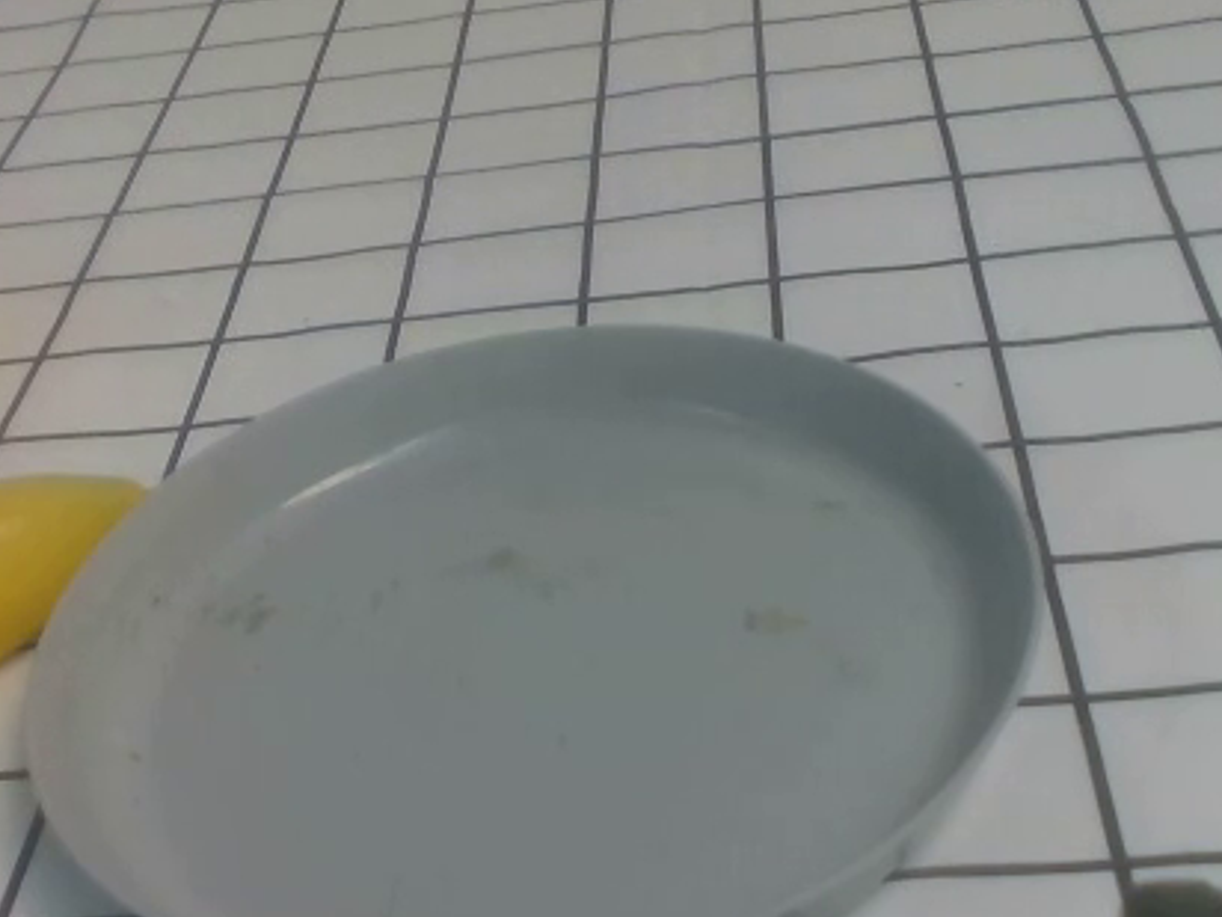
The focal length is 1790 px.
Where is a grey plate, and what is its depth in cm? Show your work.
Location: (517, 654)
Endpoints: (24, 730), (1033, 624)
Size in the image = √((1033 − 24)² + (730 − 624)²) = 1015 px
Physical size ≈ 18.9 cm
Distance from the camera = focal length × physical size ÷ size in the image = 1790 × 18.9 ÷ 1015 = 33.3 cm
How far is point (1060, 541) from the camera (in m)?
0.367
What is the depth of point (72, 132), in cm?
61.7
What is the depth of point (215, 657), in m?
0.373
